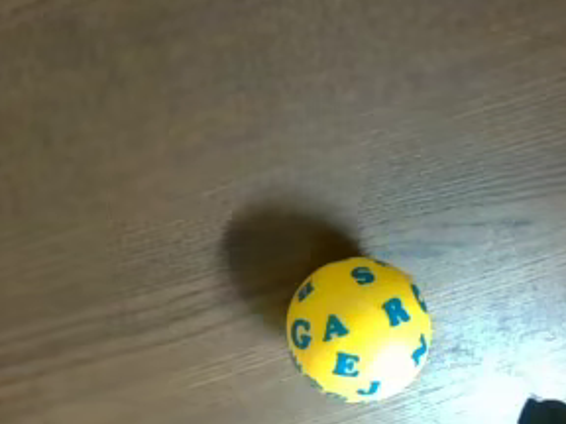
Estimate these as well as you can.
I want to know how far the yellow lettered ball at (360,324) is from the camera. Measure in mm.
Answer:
266 mm
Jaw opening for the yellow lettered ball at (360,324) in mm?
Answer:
60 mm
